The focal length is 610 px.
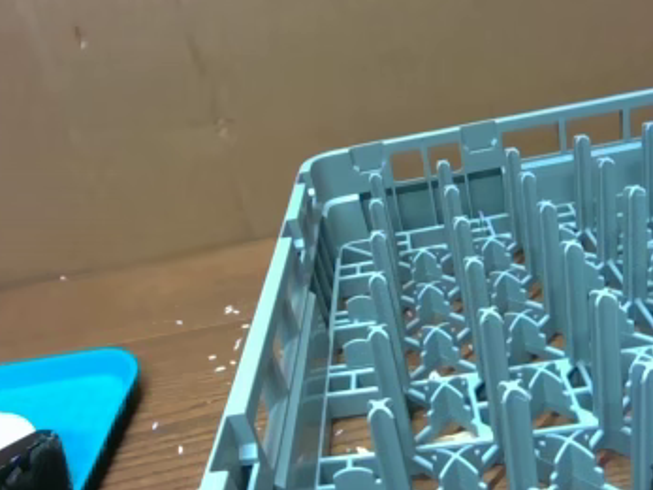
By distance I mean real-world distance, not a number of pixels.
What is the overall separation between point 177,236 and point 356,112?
23.1cm

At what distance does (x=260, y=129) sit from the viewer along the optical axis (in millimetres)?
597

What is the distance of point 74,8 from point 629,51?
1.656ft

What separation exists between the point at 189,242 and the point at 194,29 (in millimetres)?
218

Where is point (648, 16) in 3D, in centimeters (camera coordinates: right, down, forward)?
(28.9, -20.5, 52.9)

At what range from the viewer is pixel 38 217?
2.146ft

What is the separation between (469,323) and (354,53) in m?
0.29

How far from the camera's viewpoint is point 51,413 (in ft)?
1.47

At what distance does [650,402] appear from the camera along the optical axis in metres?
0.23

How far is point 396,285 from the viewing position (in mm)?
456

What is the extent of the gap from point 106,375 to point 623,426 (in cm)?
35.9

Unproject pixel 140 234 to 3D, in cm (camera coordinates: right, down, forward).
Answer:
(-19.6, -1.1, 65.7)

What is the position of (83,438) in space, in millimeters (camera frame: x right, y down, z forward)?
(-161, 128, 413)

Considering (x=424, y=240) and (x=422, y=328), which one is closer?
(x=422, y=328)

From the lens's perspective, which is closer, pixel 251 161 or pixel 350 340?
pixel 350 340

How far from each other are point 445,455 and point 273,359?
97 mm

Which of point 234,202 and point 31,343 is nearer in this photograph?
point 31,343

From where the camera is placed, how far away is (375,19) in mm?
545

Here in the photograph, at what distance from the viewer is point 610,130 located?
513 millimetres

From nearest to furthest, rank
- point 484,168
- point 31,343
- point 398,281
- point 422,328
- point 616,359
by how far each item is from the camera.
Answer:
point 616,359
point 422,328
point 398,281
point 484,168
point 31,343

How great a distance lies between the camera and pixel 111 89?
586mm

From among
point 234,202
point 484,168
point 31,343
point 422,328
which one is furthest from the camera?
point 234,202

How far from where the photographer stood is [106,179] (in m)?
0.63
